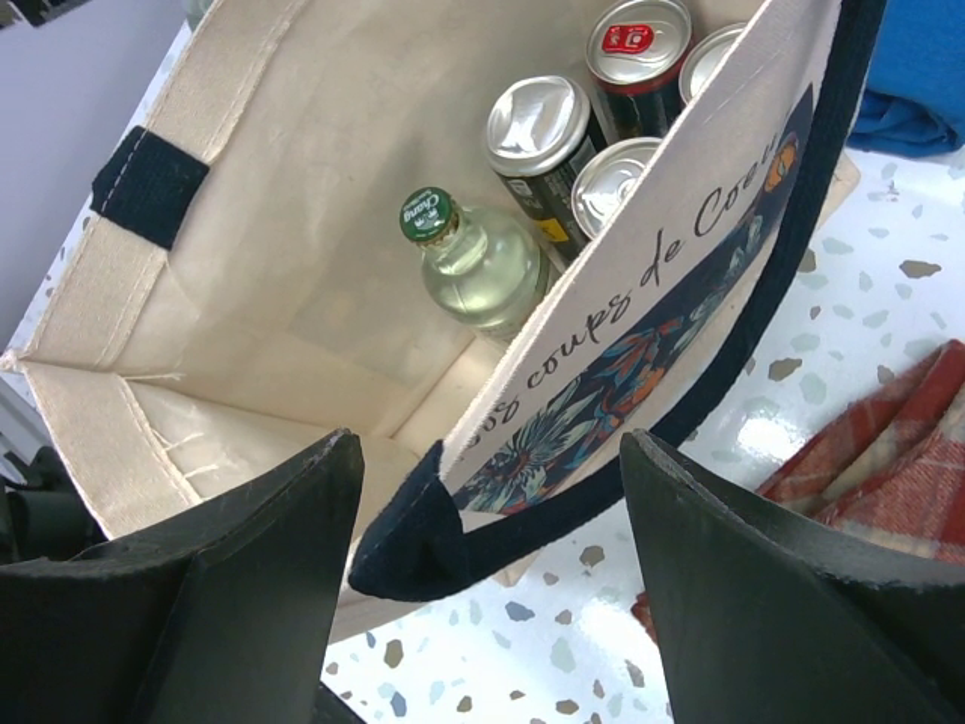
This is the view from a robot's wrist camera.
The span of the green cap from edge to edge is 2.7cm.
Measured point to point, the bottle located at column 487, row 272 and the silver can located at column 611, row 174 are 7.7cm apart.
